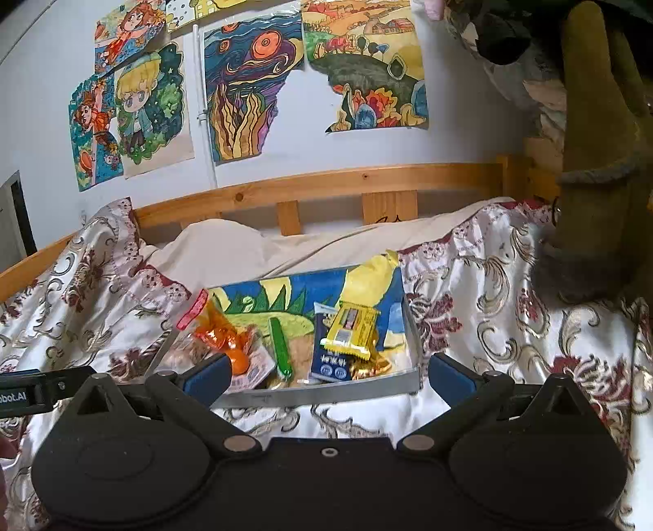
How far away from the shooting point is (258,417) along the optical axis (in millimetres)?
306

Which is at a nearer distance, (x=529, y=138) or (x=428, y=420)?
(x=428, y=420)

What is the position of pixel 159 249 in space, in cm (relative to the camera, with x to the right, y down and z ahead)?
(-41.8, -8.0, 66.3)

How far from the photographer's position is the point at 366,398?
0.30 metres

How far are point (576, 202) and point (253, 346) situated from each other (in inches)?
16.75

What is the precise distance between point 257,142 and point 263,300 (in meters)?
0.40

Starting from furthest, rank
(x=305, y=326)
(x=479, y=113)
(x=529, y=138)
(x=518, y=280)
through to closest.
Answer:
1. (x=479, y=113)
2. (x=529, y=138)
3. (x=305, y=326)
4. (x=518, y=280)

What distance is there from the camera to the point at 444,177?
1.966 ft

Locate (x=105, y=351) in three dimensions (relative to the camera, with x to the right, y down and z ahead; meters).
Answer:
(-0.350, 0.108, 0.374)

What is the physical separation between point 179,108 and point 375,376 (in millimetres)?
777

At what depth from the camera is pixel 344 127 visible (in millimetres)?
638

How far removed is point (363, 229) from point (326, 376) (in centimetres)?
37.1

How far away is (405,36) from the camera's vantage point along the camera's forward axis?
1.706 ft

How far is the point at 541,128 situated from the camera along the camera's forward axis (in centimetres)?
38.3

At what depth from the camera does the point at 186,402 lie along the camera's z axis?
6.9 centimetres

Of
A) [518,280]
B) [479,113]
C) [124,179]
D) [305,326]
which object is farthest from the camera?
[124,179]

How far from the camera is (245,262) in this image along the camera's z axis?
2.007 ft

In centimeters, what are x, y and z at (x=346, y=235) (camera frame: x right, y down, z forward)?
(3.3, -9.2, 60.6)

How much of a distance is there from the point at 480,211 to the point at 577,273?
0.27m

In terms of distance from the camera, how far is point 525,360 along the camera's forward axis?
0.894 ft

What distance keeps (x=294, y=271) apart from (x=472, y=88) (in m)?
0.59

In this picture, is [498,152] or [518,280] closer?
[518,280]

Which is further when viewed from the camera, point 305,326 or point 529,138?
point 529,138
